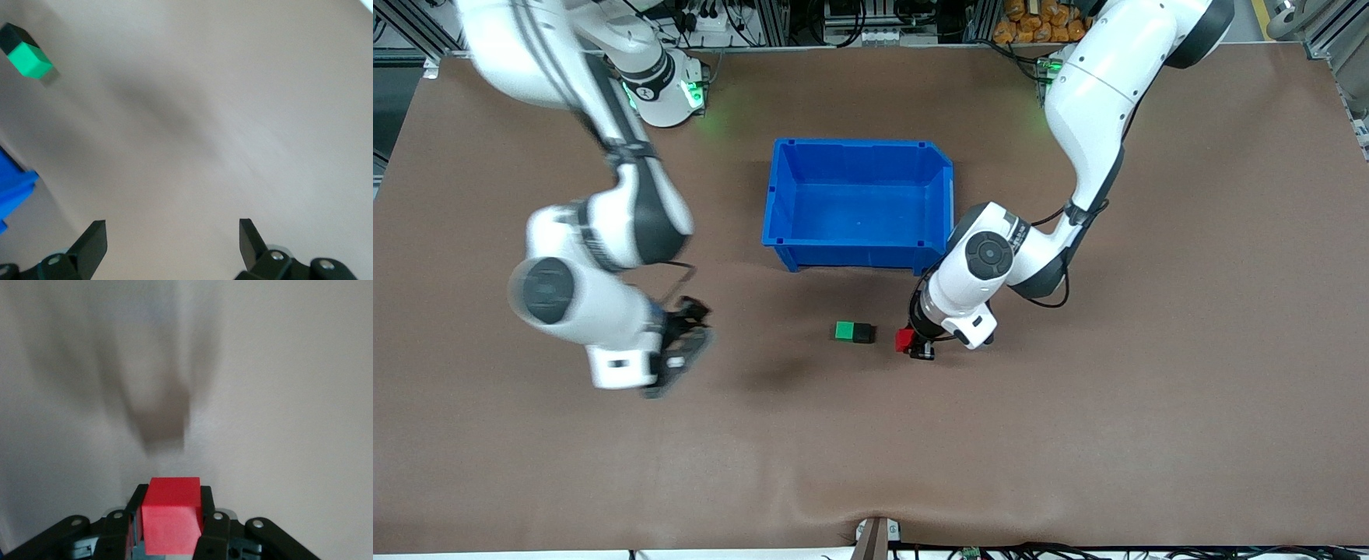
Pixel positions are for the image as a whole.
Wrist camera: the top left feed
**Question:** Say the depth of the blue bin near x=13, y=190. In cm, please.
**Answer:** 33.7 cm

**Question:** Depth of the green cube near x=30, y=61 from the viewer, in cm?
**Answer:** 33.0 cm

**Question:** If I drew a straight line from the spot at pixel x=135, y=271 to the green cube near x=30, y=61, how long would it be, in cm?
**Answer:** 38.5 cm

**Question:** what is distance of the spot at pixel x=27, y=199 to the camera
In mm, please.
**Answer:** 400 mm

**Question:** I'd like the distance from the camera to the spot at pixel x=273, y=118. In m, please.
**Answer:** 0.346 m

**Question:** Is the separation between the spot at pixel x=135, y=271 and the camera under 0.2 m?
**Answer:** no

